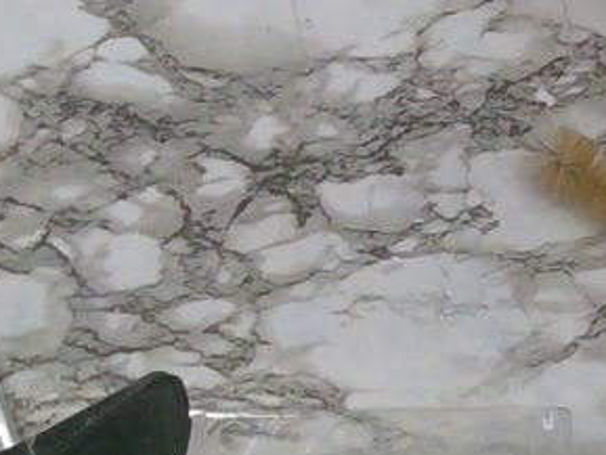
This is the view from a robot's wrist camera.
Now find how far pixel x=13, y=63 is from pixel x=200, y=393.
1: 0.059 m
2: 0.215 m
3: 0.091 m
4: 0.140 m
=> 4
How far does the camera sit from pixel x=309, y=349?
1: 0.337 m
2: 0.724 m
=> 1
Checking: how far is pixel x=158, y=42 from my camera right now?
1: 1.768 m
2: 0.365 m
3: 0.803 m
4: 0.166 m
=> 2
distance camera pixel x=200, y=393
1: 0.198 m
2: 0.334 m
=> 2
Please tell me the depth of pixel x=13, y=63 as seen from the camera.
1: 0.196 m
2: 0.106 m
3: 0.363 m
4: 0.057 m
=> 3
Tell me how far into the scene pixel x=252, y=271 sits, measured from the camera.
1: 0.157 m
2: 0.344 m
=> 2
